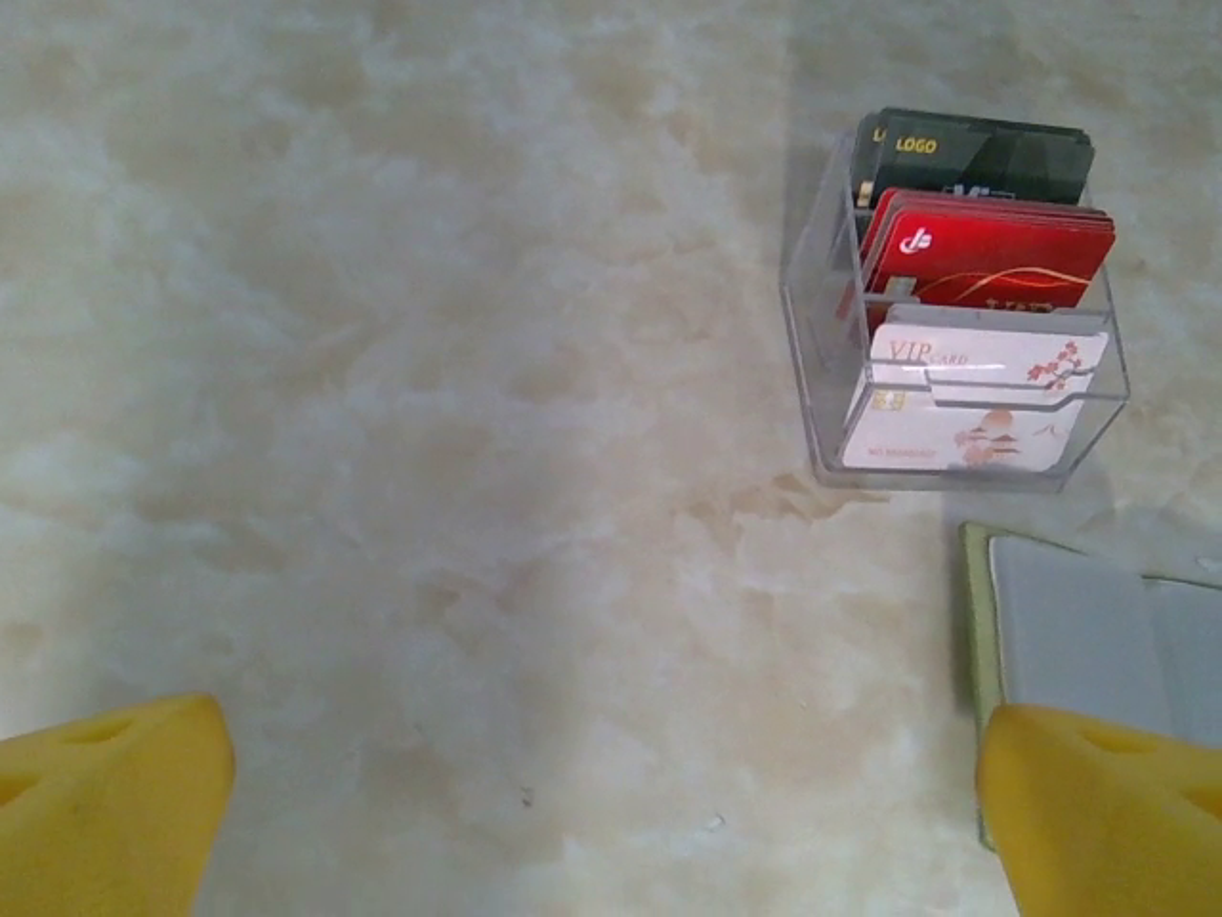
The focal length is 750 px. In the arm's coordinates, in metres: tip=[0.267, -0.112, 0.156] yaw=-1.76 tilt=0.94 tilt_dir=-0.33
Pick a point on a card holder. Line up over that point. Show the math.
Card holder: at (969, 398)
Going straight down, the gripper lands at: (508, 802)
Gap right in the picture ≈ 0.148 m
Gap up in the picture ≈ 0.129 m
Picture right, in the arm's axes = (cos(yaw), sin(yaw)) = (cos(-1.76), sin(-1.76)) = (-0.188, -0.982)
Picture up, in the arm's axes = (-sin(yaw), cos(yaw)) = (0.982, -0.188)
Move = gap right × picture right + gap up × picture up = 0.148 × (-0.188, -0.982) + 0.129 × (0.982, -0.188) = (0.099, -0.170) m
New position = tip + move = (0.267, -0.112) + (0.099, -0.170) = (0.366, -0.282) m
Length of the move = √(0.099² + (-0.170)²) = 0.197 m
Lined up already (within 0.02 m)? 0.197 ≥ 0.02, so no
